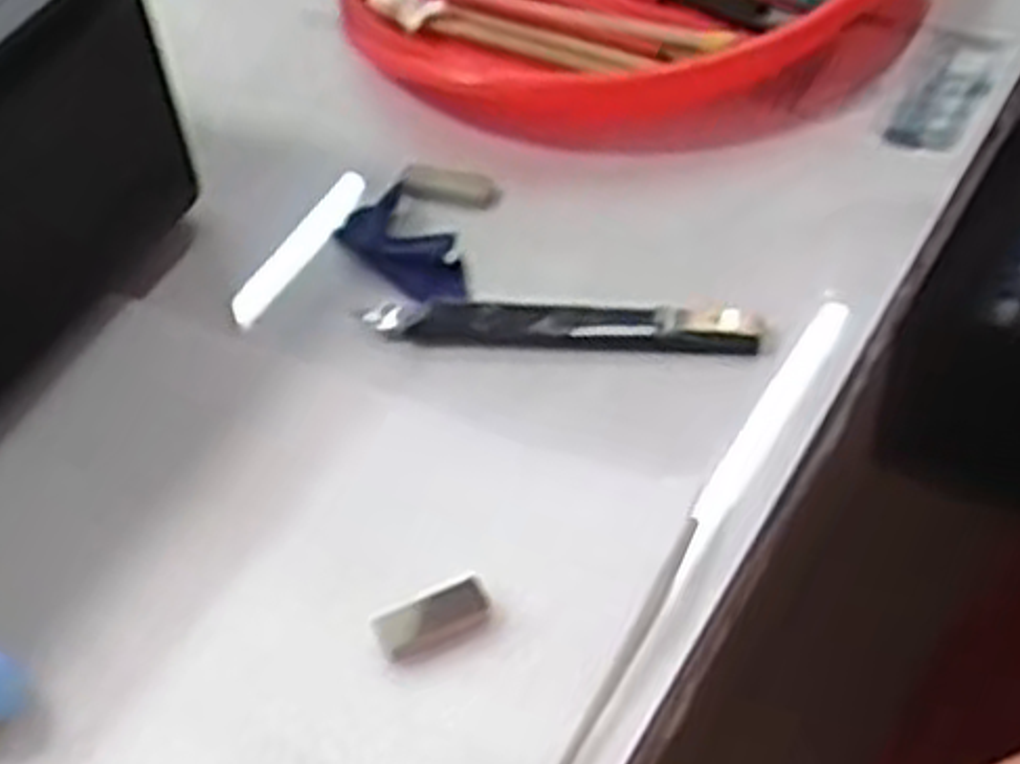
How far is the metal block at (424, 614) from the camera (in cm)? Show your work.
Edge pixels: (378, 647), (488, 594)
True size across the line of sight ~ 3.6 cm
Size in the image = sqrt((488 - 378)**2 + (647 - 594)**2) = 122 px
Focal length ~ 1440 px
Depth = focal length * true size / size in the image = 1440 * 3.6 / 122 = 42.5 cm
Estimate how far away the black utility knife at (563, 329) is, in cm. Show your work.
Edge pixels: (361, 319), (766, 335)
True size across the line of sight ~ 14.1 cm
Size in the image = sqrt((766 - 361)**2 + (335 - 319)**2) = 405 px
Depth = focal length * true size / size in the image = 1440 * 14.1 / 405 = 50.1 cm
